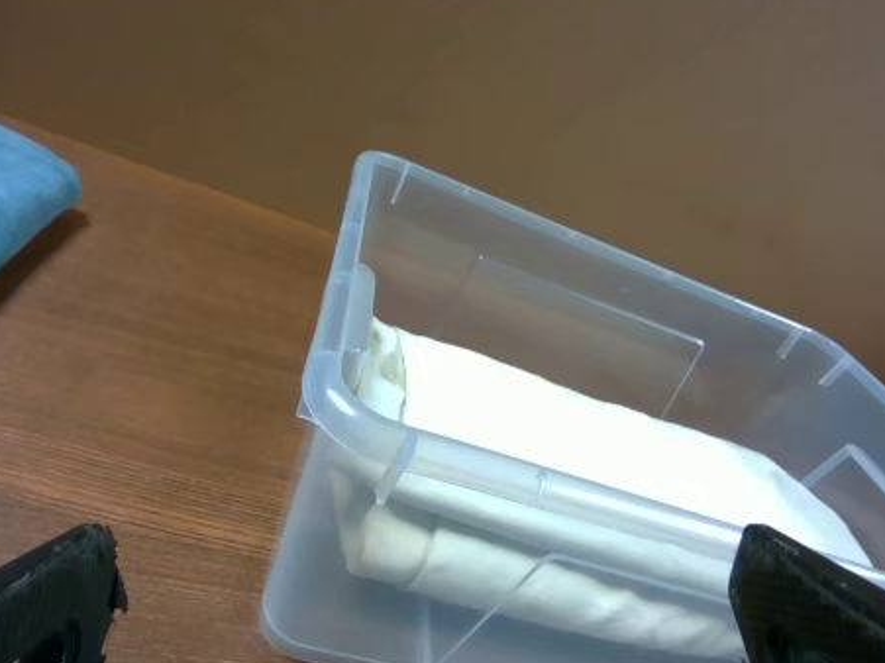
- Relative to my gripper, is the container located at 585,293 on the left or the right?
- Right.
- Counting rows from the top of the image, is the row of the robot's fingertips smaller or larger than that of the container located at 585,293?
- Larger.
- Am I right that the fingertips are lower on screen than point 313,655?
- No.
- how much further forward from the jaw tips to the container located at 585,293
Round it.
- 35 cm.
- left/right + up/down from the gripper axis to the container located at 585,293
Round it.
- Right by 11 cm; down by 10 cm.
